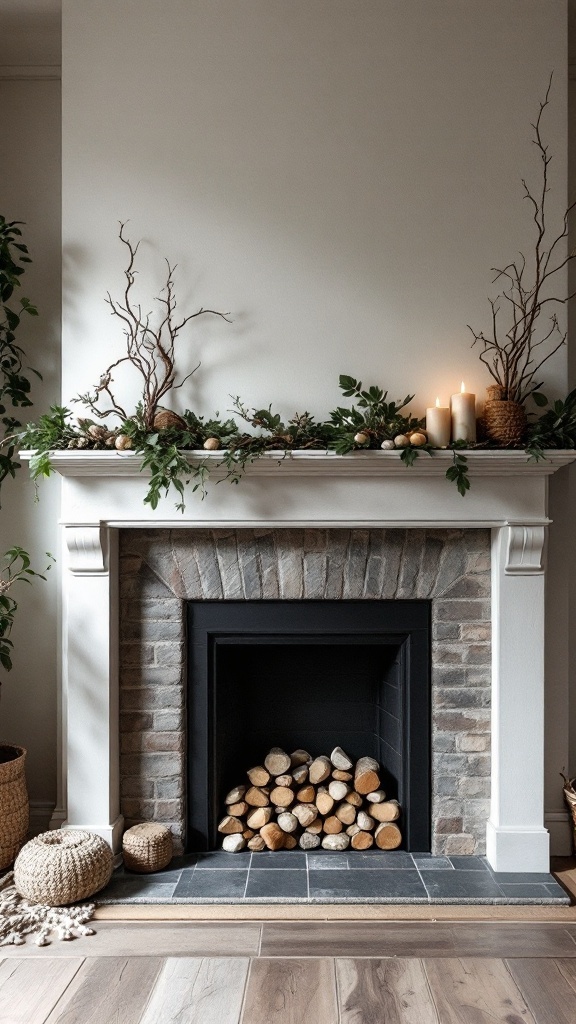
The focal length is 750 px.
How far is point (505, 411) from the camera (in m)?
2.416
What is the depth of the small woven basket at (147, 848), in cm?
243.2
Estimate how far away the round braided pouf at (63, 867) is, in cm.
223.6
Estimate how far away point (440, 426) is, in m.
2.420
